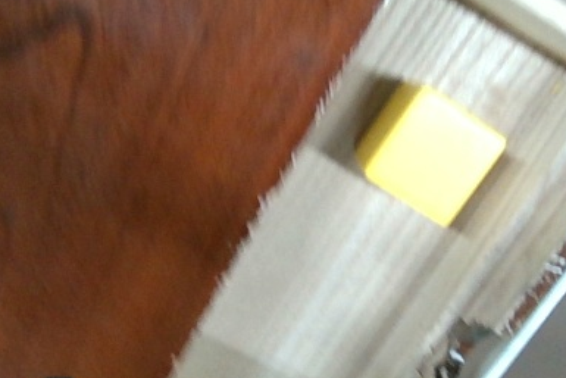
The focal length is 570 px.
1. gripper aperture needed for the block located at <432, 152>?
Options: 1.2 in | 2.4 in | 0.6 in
2.4 in
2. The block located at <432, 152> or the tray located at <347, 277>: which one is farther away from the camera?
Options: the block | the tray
the tray
